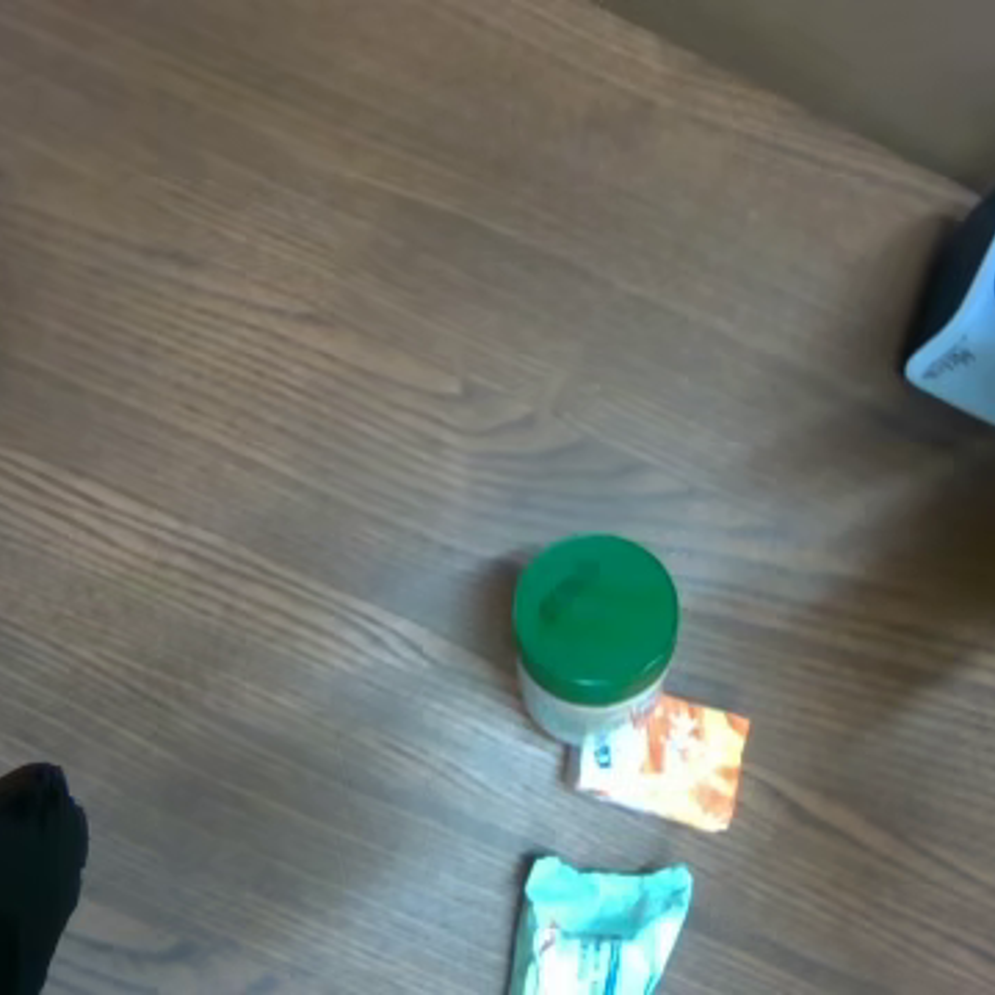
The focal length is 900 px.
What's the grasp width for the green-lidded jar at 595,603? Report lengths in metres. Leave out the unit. 0.061
